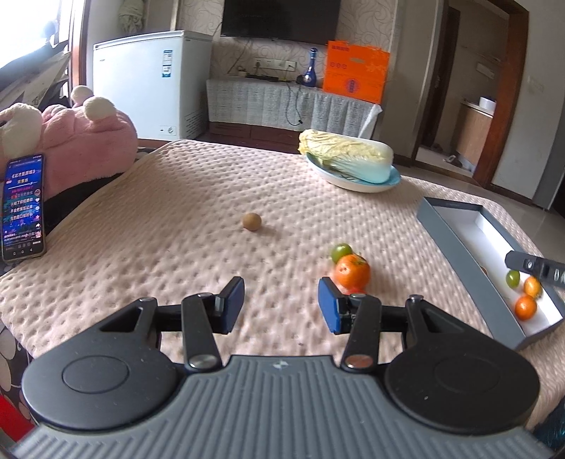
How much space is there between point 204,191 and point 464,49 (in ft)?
12.610

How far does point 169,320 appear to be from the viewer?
9.0cm

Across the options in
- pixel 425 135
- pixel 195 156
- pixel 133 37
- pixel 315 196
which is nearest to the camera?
pixel 315 196

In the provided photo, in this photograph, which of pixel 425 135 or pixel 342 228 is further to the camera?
pixel 425 135

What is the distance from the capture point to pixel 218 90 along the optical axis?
1680 mm

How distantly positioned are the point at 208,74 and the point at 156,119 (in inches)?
23.50

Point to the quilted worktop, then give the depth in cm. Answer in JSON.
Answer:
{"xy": [170, 212], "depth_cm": 35.1}

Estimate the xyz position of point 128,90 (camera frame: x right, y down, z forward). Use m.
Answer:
(-1.097, -0.935, 1.481)

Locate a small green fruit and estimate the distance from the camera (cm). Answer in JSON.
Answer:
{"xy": [341, 251], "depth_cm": 29.8}

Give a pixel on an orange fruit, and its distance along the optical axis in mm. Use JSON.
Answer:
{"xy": [352, 271], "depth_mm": 265}

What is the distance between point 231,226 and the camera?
1.139 feet

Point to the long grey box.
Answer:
(456,233)

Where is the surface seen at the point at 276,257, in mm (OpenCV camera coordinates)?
(-6, 42, 308)

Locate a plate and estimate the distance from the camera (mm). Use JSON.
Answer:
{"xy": [353, 184], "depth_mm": 447}

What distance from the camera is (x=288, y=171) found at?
0.515 meters

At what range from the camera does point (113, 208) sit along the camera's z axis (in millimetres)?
340

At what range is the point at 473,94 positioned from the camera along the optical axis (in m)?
2.582

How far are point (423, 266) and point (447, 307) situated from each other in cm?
7.4

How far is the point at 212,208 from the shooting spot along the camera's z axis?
0.376 metres

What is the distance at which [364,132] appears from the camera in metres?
1.686

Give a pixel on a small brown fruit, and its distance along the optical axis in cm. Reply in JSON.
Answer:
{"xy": [251, 221], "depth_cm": 33.8}

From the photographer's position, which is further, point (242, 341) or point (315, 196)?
point (315, 196)

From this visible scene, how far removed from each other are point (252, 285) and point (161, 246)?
0.401 ft
